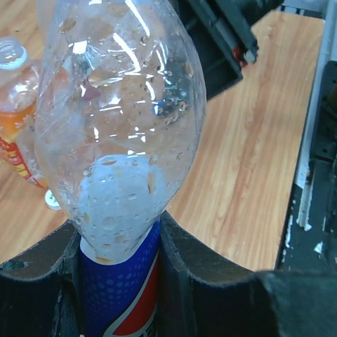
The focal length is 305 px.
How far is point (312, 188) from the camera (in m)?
0.397
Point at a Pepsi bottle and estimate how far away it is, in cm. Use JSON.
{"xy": [121, 126], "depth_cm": 7.0}
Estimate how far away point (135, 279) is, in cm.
8.5
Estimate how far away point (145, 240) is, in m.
0.087
